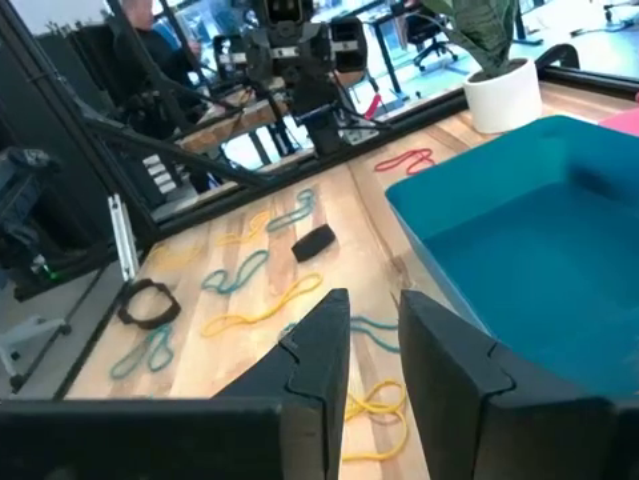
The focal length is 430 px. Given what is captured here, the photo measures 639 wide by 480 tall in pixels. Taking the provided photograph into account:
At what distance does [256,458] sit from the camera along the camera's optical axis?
1.44 inches

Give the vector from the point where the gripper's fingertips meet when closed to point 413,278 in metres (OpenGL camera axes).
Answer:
(0.071, -0.016, -0.288)

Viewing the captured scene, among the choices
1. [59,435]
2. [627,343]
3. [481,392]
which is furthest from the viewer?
[627,343]

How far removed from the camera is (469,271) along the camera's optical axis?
1.204 ft

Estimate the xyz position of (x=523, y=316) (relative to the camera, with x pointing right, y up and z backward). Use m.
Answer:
(0.146, -0.055, -0.302)

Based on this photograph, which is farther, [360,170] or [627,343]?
[360,170]

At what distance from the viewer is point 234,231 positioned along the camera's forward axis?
69.5 cm

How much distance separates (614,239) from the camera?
1.067 feet

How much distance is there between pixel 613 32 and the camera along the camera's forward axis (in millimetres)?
2987

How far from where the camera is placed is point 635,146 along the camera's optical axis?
31.8cm

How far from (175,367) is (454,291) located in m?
0.30

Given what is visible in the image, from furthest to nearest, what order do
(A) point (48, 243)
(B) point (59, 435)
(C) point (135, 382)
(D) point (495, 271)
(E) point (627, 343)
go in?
(A) point (48, 243), (C) point (135, 382), (D) point (495, 271), (E) point (627, 343), (B) point (59, 435)

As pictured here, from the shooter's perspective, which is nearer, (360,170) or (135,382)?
(135,382)

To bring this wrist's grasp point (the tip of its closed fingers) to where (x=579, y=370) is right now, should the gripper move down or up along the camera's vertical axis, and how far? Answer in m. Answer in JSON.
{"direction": "down", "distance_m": 0.045}

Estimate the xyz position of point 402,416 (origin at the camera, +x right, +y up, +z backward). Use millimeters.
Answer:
(54, -115, -278)

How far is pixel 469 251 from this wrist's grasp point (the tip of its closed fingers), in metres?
0.31

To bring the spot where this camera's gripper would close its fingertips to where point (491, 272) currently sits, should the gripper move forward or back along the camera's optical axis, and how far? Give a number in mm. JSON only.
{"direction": "forward", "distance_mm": 245}

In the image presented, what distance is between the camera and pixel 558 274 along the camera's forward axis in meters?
0.32

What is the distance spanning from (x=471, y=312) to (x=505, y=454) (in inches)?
8.07

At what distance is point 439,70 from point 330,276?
3.43 metres

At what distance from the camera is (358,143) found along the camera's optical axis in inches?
29.60

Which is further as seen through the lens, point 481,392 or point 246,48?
point 246,48

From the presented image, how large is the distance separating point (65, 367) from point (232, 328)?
0.25 metres

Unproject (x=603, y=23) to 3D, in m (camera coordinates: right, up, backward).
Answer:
(2.210, 1.681, -3.224)

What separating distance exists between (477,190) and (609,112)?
237 millimetres

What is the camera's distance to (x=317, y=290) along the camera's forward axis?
0.45 metres

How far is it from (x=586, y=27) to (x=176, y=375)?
13.260 feet
